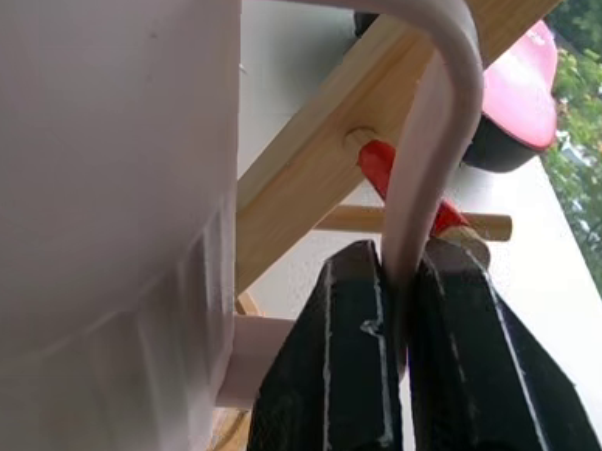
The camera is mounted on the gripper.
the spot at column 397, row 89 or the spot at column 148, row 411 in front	spot at column 148, row 411
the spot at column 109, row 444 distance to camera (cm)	10
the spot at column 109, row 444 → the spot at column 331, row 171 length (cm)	8
